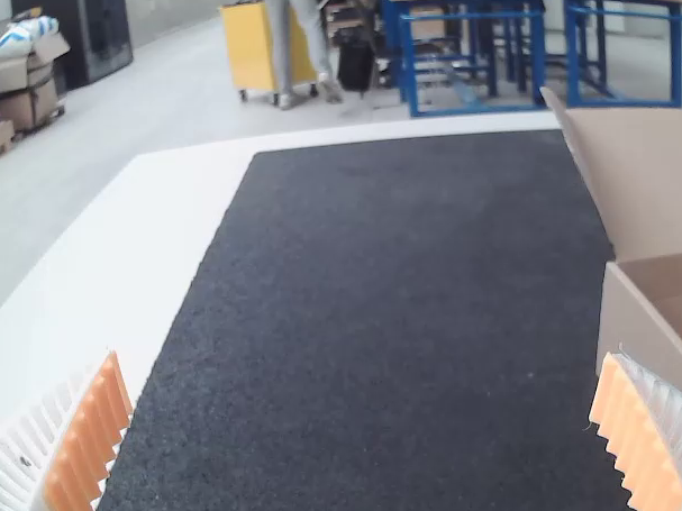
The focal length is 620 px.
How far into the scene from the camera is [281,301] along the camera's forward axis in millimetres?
552

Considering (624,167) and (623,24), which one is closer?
(624,167)

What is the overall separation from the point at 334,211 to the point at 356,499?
431 mm

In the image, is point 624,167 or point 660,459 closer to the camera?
point 660,459

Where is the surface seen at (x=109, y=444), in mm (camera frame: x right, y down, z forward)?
(-47, 38, 112)

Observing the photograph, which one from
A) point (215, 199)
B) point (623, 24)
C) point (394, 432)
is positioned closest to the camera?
point (394, 432)

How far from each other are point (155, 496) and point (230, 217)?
0.45 meters

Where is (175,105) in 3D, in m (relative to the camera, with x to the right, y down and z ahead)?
(-1.418, -1.286, 4.992)

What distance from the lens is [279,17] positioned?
3969 millimetres

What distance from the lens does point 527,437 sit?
1.179ft

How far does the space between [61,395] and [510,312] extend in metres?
0.43

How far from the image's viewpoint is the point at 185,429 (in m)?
0.41

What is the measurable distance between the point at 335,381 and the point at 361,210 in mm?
312

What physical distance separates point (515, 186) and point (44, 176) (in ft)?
12.61

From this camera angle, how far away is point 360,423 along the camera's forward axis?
0.40 m

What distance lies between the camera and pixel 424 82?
430.5 centimetres

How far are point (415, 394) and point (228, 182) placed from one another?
0.54 m

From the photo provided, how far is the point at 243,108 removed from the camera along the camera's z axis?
4533 millimetres

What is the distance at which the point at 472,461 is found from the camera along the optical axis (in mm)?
349

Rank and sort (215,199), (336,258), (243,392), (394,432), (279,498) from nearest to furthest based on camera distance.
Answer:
(279,498) < (394,432) < (243,392) < (336,258) < (215,199)

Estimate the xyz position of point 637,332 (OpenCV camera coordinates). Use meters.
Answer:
(0.173, 0.045, 0.324)

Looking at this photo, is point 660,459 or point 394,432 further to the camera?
point 394,432

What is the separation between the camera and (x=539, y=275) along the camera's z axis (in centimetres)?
53.7
